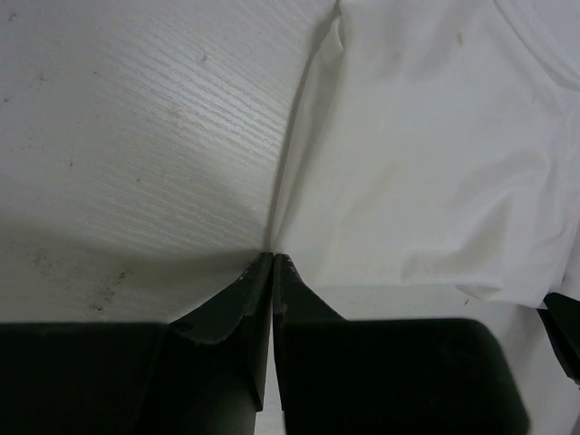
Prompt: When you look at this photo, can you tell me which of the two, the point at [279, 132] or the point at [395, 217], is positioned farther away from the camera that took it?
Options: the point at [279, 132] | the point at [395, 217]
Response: the point at [395, 217]

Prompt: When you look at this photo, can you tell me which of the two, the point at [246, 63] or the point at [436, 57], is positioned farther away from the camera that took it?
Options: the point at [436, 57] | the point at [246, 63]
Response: the point at [436, 57]

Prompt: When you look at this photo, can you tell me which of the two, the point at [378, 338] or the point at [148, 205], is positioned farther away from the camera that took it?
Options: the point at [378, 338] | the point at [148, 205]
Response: the point at [148, 205]

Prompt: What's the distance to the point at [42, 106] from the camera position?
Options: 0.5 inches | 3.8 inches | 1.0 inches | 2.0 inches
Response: 3.8 inches

